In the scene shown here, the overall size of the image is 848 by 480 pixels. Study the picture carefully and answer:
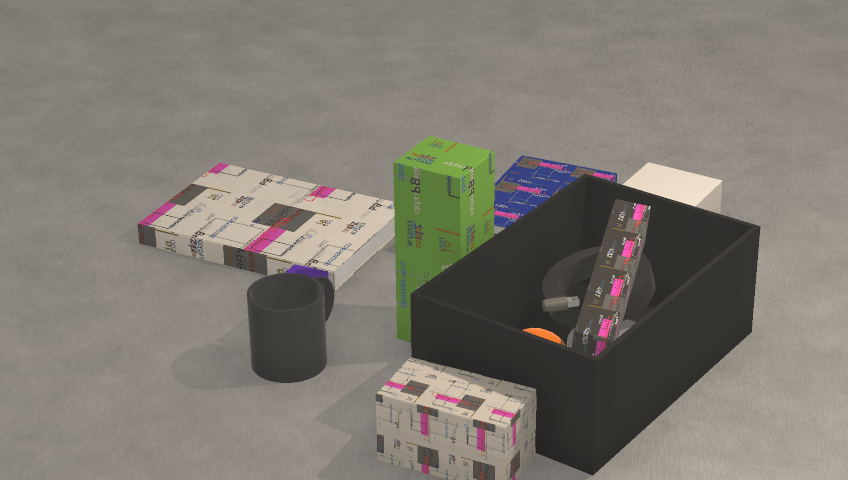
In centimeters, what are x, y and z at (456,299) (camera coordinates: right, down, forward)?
(3.1, 5.6, 178.4)

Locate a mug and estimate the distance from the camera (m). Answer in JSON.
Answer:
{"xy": [289, 326], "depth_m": 1.786}

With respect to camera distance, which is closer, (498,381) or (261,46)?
(498,381)

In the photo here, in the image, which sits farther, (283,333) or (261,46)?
(261,46)

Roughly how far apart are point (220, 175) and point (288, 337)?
41.4 centimetres

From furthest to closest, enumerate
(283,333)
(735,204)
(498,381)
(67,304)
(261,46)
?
(261,46) > (735,204) > (67,304) > (283,333) > (498,381)

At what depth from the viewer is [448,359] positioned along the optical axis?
1.73 metres

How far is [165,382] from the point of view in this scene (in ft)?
5.97

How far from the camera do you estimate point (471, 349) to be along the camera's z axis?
67.13 inches

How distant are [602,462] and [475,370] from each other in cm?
14.1

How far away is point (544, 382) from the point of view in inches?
65.62

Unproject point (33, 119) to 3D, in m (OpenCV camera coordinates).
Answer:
(-0.487, -0.150, 2.354)

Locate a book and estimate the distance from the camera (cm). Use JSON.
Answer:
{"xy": [271, 224], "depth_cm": 204.9}

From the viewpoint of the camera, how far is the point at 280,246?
2.00 meters

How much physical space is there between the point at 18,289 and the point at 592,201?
23.89 inches

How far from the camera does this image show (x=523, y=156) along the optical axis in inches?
87.24

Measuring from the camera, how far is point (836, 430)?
173.4 centimetres

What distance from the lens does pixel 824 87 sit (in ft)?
7.91

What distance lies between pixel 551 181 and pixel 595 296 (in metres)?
0.44
